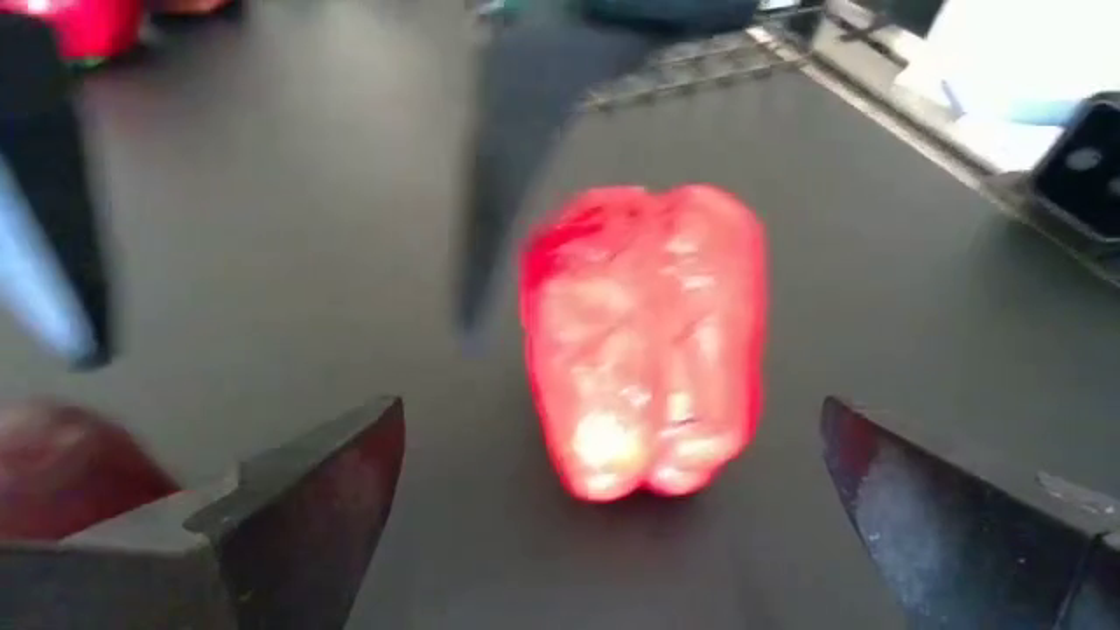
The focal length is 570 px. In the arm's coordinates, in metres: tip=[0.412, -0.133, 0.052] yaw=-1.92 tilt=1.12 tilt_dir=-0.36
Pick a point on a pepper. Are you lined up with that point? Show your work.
Pepper: at (648, 342)
Spot straight below the gripper: (610, 466)
Gap right in the image ≈ 0.008 m
Gap up in the image ≈ 0.020 m
Image right, in the arm's axes = (cos(yaw), sin(yaw)) = (cos(-1.92), sin(-1.92)) = (-0.342, -0.940)
Image up, in the arm's axes = (-sin(yaw), cos(yaw)) = (0.940, -0.342)
Move = gap right * image right + gap up * image up = 0.008 * (-0.342, -0.940) + 0.020 * (0.940, -0.342) = (0.016, -0.014) m
Goal = tip + move = (0.412, -0.133) + (0.016, -0.014) = (0.428, -0.147) m
Distance to move = sqrt(0.016^2 + (-0.014)^2) = 0.021 m
Lined up (within 0.02 m)? 0.021 >= 0.02, so no
